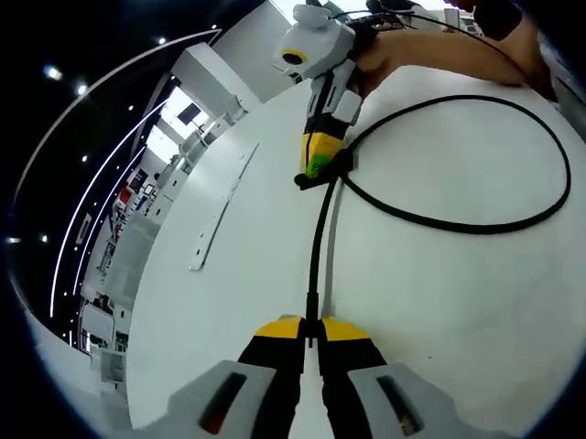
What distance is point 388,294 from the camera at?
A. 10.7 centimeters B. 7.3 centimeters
A.
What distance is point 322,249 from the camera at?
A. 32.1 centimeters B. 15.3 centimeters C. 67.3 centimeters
B.
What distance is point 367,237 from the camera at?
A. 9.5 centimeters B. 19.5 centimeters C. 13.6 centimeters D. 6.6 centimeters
C.
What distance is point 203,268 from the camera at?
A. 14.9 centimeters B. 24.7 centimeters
B.
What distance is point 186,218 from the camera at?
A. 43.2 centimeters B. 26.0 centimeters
A.
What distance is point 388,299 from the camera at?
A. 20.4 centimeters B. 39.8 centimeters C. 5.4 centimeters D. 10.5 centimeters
D.
